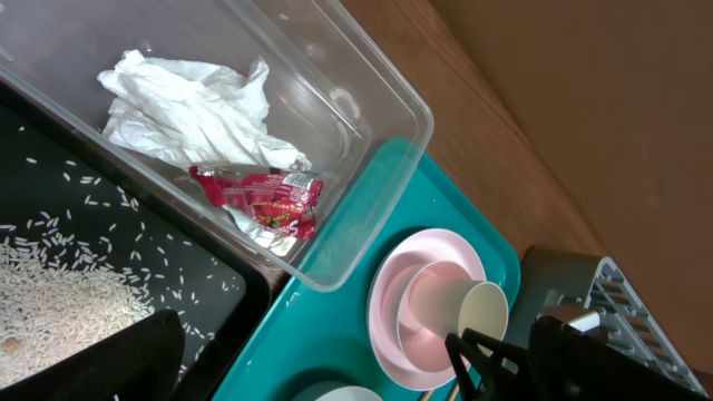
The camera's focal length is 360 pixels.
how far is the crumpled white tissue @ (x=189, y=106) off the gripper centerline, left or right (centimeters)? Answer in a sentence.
Seen from the wrist camera, the crumpled white tissue @ (x=189, y=106) is offset from the fingertips by 12.7 centimeters left.
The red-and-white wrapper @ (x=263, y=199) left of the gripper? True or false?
True
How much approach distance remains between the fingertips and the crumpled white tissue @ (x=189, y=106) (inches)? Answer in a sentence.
The along-axis distance from the fingertips to the crumpled white tissue @ (x=189, y=106) works out to 8.1 inches.
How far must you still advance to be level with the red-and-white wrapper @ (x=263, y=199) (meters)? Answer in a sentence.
The approach-axis offset between the TCP and the red-and-white wrapper @ (x=263, y=199) is 0.198 meters.
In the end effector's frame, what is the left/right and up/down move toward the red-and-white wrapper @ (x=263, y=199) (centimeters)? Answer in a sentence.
Aligning the claw with the red-and-white wrapper @ (x=263, y=199) in the gripper's own frame takes 7.8 centimeters left and 5.8 centimeters down.
